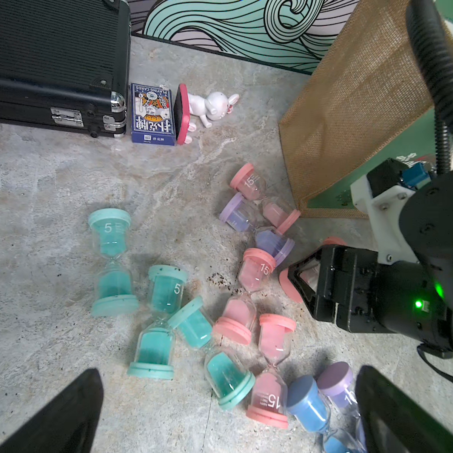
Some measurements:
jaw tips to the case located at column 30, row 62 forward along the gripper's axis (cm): 27.6
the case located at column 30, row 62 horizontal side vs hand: left
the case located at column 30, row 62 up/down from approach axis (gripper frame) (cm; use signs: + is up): 11.9
